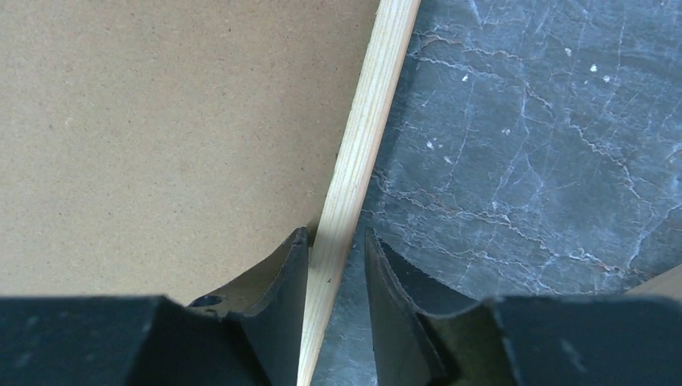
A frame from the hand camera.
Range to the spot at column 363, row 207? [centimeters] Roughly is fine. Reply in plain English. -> The z-distance from the camera to the spot at column 363, row 207 is 16 centimeters.
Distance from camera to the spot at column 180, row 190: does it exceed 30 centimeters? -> no
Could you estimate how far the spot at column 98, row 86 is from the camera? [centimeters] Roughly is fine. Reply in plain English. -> From the lens, the spot at column 98, row 86 is about 15 centimeters away.
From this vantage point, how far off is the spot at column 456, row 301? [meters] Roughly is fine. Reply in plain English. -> From the viewpoint of this photo, the spot at column 456, row 301 is 0.07 meters away.
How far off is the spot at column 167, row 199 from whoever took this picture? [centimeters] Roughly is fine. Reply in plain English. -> The distance between the lens and the spot at column 167, row 199 is 16 centimeters.
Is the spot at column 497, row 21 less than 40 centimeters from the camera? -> yes
